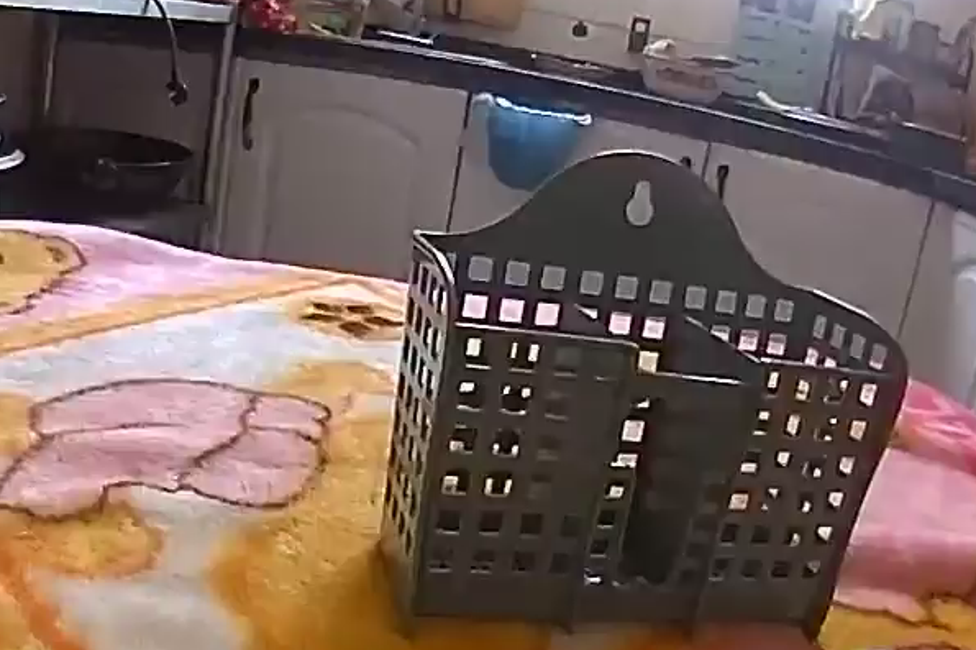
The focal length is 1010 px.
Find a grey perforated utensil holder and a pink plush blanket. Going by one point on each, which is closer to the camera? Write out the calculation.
Grey perforated utensil holder: pixel (643, 429), depth ≈ 33.7 cm
Pink plush blanket: pixel (79, 465), depth ≈ 40.8 cm
Comparison: 33.7 < 40.8
Closer: grey perforated utensil holder
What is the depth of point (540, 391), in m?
0.315
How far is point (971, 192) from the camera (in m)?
1.333
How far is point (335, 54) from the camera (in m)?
1.662
